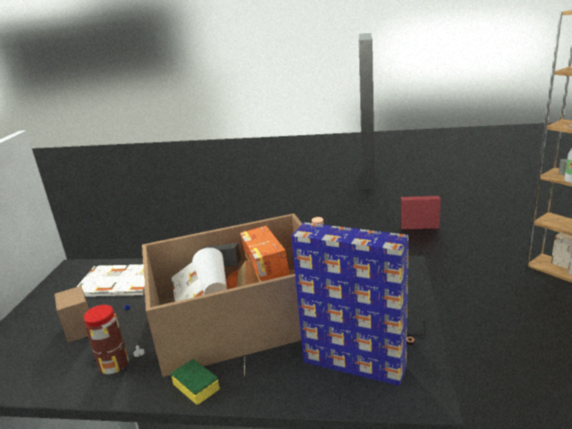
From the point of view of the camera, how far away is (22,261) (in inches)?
54.67

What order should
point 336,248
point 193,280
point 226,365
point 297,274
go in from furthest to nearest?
1. point 193,280
2. point 226,365
3. point 297,274
4. point 336,248

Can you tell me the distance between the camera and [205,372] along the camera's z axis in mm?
1010

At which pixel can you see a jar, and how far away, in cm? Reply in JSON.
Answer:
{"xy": [105, 339], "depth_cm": 103.5}

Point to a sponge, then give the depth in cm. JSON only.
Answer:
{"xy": [195, 381], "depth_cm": 99.0}

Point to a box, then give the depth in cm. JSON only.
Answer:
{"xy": [264, 254], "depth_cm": 112.3}

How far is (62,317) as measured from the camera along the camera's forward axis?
1.16 metres

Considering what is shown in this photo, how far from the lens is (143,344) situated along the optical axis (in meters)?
1.16

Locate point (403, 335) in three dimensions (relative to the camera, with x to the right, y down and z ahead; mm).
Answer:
(225, 231, 951)

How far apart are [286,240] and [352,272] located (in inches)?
18.20

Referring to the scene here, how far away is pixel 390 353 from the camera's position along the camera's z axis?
3.110 feet

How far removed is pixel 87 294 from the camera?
136.8cm

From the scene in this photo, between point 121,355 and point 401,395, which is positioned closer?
point 401,395

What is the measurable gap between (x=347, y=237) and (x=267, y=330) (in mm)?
318

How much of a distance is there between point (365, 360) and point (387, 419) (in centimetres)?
11.8

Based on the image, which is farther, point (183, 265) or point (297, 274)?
point (183, 265)

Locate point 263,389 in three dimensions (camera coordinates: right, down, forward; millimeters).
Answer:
(-46, 350, 997)

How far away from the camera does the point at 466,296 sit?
2.63 metres

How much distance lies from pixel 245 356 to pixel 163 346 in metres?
0.18

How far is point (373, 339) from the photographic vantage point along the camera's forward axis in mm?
951
